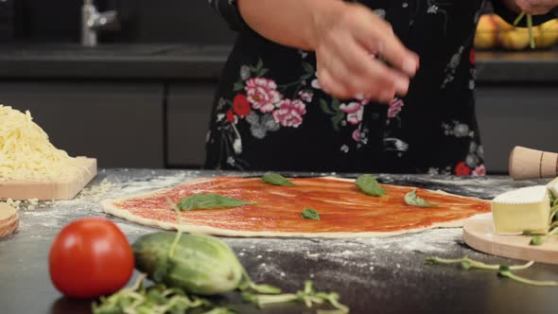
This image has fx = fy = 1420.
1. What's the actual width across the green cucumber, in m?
0.05 m
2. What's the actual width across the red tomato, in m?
0.07 m
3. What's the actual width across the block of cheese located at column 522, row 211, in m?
0.06 m
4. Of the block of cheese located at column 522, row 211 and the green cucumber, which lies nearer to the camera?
the green cucumber
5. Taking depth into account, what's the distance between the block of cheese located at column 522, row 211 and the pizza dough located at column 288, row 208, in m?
0.29 m
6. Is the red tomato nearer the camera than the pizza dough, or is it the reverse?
the red tomato
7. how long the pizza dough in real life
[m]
0.42 m
